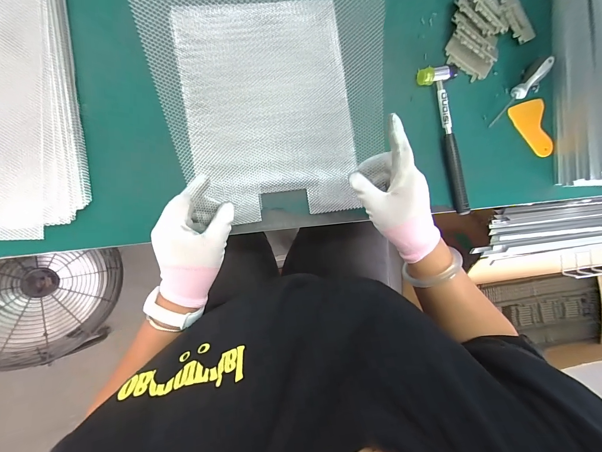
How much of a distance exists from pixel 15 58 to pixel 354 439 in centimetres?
57.9

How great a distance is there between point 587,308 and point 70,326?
1610mm

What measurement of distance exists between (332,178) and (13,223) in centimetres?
43.5

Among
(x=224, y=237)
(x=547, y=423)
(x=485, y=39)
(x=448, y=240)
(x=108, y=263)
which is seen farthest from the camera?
(x=448, y=240)

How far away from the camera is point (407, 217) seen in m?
0.340

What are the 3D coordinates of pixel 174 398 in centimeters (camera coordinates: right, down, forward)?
(-9.5, 12.9, 21.9)

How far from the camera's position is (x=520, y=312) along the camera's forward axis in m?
0.946

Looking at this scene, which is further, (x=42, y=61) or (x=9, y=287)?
(x=9, y=287)

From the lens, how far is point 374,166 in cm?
37.7

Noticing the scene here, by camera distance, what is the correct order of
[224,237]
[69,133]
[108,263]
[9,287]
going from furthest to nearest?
[108,263] → [9,287] → [69,133] → [224,237]

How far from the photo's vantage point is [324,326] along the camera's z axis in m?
0.273

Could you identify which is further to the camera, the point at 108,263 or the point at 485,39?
the point at 108,263

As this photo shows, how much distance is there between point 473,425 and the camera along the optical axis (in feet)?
0.660

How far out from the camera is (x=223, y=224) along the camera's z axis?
1.168 ft

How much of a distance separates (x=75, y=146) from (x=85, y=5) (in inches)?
8.21

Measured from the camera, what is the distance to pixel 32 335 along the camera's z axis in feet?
2.566

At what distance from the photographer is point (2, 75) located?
383mm

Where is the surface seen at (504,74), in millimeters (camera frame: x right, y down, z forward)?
(354, -263, 509)

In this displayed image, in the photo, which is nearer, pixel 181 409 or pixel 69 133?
pixel 181 409

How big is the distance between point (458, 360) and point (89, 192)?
1.617ft

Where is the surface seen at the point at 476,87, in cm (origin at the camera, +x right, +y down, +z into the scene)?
(30.3, -23.9, 50.5)

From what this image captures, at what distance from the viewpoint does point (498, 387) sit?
0.235 m

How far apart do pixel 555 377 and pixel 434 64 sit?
464mm
